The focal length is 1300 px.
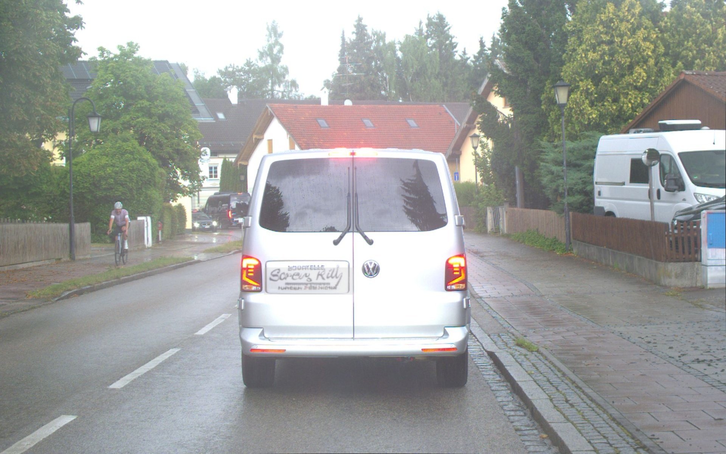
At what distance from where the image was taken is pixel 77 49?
32.4 m

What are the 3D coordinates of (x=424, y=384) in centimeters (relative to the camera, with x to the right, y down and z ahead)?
(48, 120, 970)

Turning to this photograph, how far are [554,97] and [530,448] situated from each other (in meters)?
29.8

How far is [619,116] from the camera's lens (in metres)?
33.9

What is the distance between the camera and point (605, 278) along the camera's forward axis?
23.2m

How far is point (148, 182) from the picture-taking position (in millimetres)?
52334

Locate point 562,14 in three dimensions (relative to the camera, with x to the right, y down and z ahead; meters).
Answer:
(5.96, -6.09, 38.29)

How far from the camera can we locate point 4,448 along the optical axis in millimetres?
8156

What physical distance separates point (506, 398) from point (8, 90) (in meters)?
18.6

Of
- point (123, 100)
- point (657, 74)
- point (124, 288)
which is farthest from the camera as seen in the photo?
point (123, 100)

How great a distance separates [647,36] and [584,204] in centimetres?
505

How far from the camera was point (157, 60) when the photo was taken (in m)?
60.1

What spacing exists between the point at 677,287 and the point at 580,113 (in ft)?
45.7

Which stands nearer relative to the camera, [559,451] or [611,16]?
[559,451]

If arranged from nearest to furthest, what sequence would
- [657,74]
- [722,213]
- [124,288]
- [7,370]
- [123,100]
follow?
[7,370], [722,213], [124,288], [657,74], [123,100]

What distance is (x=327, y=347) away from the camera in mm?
9805

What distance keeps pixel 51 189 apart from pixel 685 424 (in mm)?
42691

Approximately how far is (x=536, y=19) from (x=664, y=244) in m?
17.8

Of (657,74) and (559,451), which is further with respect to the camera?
(657,74)

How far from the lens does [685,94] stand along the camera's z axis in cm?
3014

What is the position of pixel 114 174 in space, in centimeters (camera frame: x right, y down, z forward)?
(-982, -188, 5172)

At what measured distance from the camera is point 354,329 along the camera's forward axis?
979cm

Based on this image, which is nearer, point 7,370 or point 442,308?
point 442,308
